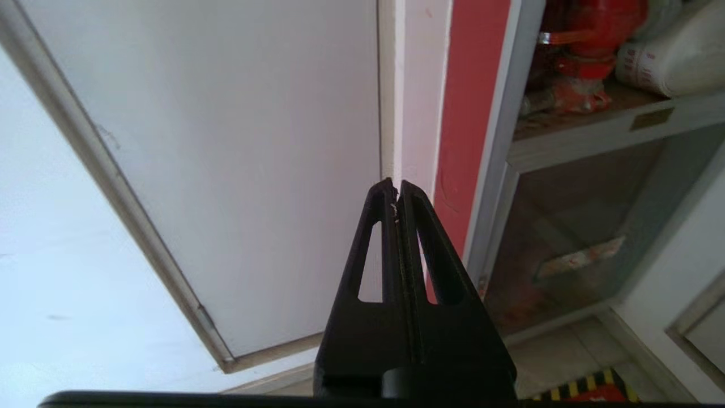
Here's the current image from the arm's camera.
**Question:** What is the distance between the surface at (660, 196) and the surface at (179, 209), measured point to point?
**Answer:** ~1.100 metres

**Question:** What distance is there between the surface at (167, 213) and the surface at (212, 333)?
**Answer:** ~0.444 metres

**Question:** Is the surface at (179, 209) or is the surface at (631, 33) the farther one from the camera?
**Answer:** The surface at (179, 209)

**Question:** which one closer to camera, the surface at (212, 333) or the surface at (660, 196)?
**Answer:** The surface at (660, 196)

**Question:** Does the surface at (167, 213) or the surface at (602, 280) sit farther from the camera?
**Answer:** The surface at (602, 280)

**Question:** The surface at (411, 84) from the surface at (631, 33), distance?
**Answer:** ~0.378 metres

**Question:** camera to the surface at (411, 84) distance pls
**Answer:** ~0.724 metres

